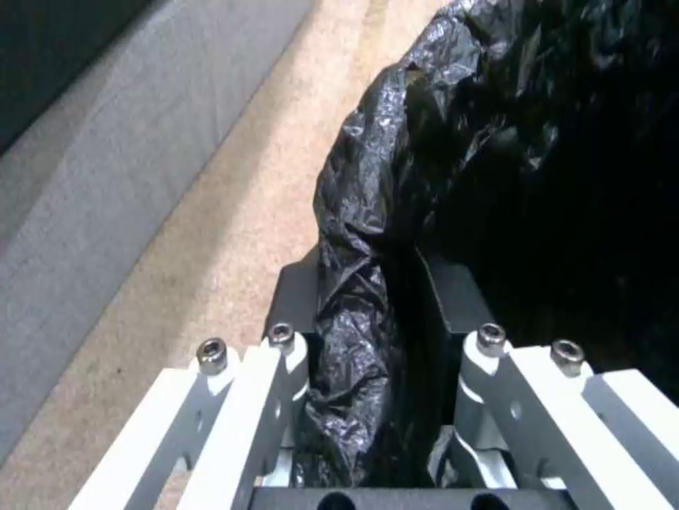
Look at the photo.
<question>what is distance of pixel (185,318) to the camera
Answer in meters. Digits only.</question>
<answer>0.35</answer>
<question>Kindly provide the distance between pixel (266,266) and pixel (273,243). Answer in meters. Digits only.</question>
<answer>0.02</answer>
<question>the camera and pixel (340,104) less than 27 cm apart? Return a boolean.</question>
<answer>False</answer>
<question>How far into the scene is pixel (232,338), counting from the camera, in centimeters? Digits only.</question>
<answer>33</answer>
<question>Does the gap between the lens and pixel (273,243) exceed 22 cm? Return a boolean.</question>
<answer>True</answer>
